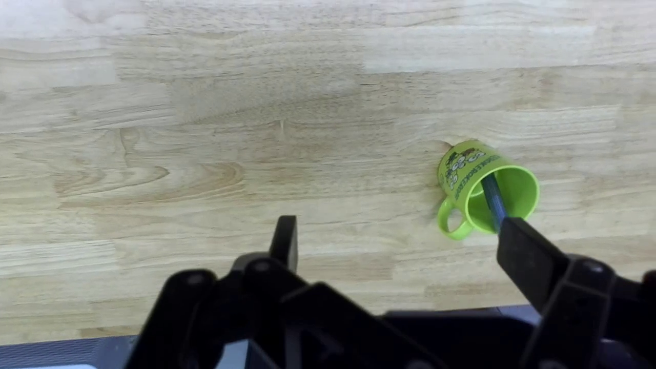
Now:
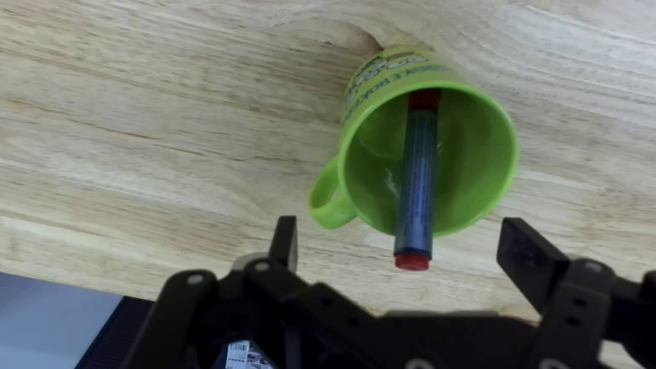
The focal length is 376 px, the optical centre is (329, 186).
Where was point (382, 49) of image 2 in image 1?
[453, 146]
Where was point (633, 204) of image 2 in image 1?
[602, 182]
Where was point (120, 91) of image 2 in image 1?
[325, 202]
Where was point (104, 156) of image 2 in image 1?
[316, 238]
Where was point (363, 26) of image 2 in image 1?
[441, 139]
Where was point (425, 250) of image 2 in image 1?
hidden
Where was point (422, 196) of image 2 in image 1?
[502, 211]
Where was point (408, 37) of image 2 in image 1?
[464, 138]
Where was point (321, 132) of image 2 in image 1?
[429, 193]
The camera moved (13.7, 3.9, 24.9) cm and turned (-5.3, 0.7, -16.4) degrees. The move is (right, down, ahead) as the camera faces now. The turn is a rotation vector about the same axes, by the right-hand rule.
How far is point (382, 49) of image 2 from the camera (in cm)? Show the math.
Match in image 1: (453, 146)
Lens distortion: small
Corrected for the turn = (453, 146) rotated by (5.3, -0.7, 16.4) degrees = (460, 148)
Disparity in y = 148 − 49 = 99 px
Pixels from centre = 148 − 186 = -38 px
Depth = (focal length × move down − pixels from centre × move ahead) ÷ disparity = (376 × 3.9 − (-38) × 24.9) ÷ 99 = (1466.4 − (-946.2)) ÷ 99 = 2412.6 ÷ 99 = 24.4 cm
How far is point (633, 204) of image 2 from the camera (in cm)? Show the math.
Match in image 1: (602, 182)
Lens distortion: small
Corrected for the turn = (602, 182) rotated by (5.3, -0.7, 16.4) degrees = (589, 224)
Disparity in x = 589 − 633 = -44 px
Pixels from centre = 589 − 329 = 260 px
Depth = (focal length × move right − pixels from centre × move ahead) ÷ disparity = (376 × 13.7 − 260 × 24.9) ÷ (-44) = (5151.2 − 6474) ÷ (-44) = -1322.8 ÷ (-44) = 30.1 cm
